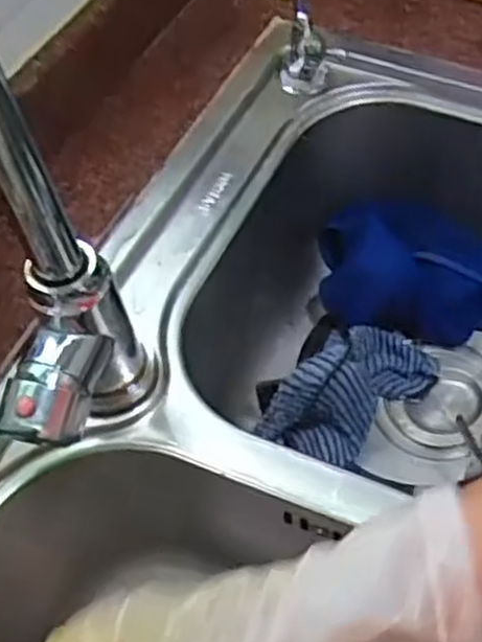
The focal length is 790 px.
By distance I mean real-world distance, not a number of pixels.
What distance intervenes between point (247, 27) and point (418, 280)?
0.242 m

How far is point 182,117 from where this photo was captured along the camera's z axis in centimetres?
58.0

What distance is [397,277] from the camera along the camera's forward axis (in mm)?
625

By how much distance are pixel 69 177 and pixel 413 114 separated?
25.6 cm

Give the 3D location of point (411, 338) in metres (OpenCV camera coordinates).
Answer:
(0.145, 0.014, 0.649)

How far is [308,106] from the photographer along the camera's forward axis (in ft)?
1.944

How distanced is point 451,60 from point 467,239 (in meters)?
0.146

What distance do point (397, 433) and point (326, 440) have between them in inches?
2.47

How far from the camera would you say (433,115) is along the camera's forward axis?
589 millimetres

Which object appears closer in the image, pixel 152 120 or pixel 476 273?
pixel 152 120

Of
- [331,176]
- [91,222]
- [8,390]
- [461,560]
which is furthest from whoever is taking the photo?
[331,176]

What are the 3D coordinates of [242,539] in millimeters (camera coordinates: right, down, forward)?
(3, 155, 567)

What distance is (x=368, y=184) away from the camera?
2.095 feet

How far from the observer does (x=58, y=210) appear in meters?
0.357

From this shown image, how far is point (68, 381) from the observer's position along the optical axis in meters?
0.399

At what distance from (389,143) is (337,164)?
4.6cm

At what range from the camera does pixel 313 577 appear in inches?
11.64

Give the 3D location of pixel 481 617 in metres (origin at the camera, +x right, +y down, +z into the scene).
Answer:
(0.088, 0.108, 0.279)

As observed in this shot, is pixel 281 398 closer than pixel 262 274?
Yes

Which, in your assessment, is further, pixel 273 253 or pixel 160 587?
pixel 273 253

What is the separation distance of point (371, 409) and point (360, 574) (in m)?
0.306

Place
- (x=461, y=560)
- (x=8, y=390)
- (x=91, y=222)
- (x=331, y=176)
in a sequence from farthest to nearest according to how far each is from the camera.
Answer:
(x=331, y=176), (x=91, y=222), (x=8, y=390), (x=461, y=560)

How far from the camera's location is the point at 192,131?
571 mm
